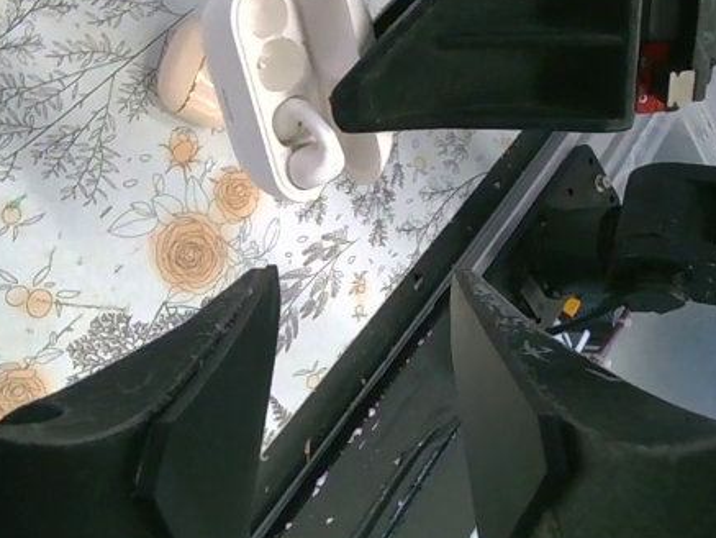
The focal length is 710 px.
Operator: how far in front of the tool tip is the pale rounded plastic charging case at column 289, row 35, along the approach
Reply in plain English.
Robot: The pale rounded plastic charging case at column 289, row 35 lies ahead of the gripper tips, along the gripper axis, by 8.2 cm.
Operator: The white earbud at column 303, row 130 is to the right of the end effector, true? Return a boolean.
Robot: False
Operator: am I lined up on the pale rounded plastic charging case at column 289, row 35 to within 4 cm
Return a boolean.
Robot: True
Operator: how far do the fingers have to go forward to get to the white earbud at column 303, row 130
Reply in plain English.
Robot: The approach depth from the fingertips to the white earbud at column 303, row 130 is about 6.3 cm.
